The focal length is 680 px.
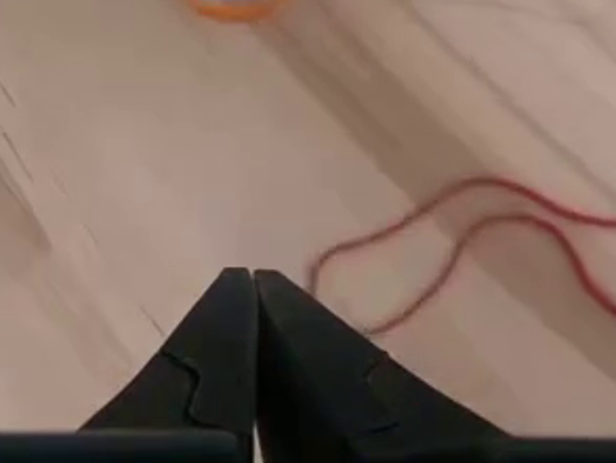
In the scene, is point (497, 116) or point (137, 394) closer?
point (137, 394)

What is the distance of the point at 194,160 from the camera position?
0.25m

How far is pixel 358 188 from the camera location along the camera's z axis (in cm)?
24.7

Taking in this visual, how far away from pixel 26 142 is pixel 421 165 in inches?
5.90

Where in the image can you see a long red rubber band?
(516, 219)

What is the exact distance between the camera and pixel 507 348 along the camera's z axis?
0.781 ft

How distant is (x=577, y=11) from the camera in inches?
10.17

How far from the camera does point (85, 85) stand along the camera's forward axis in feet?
0.84

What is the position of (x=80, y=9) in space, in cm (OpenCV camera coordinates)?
(-9.2, -9.1, 26.1)

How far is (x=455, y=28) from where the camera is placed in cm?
25.8

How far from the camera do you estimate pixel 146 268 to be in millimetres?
243

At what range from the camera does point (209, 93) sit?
0.834ft

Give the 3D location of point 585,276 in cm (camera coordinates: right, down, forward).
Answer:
(8.9, 1.4, 24.2)

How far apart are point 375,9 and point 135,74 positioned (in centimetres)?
9.5

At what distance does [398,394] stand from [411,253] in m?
0.18

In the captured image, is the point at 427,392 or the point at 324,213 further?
the point at 324,213

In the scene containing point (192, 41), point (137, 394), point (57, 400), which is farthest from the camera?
point (192, 41)

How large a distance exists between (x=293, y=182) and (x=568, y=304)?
99 mm
